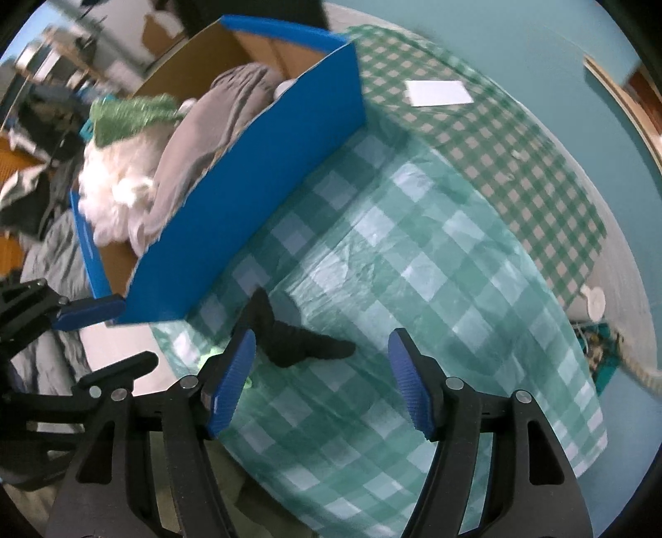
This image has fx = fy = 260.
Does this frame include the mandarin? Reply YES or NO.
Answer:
NO
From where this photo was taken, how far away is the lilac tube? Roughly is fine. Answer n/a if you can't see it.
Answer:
n/a
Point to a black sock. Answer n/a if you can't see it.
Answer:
(298, 335)
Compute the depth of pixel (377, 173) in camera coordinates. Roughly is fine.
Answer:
I'd estimate 0.23m.
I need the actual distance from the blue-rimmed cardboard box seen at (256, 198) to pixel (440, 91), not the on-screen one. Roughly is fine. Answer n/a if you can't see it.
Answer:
That's roughly 0.71m.
